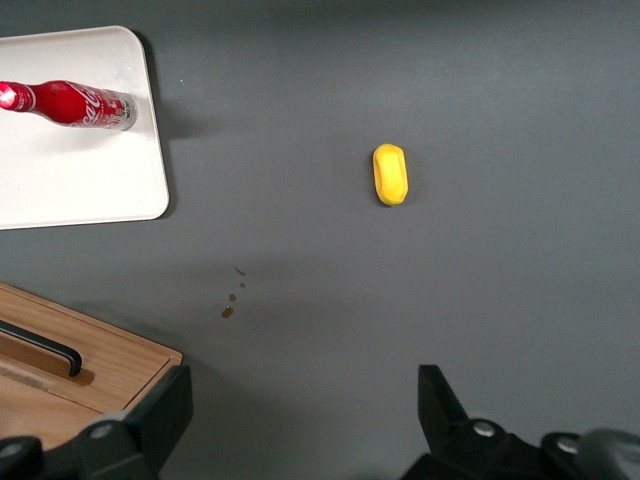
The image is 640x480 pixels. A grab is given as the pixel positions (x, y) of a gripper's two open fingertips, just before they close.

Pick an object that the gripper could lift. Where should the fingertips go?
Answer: [[367, 177], [411, 171]]

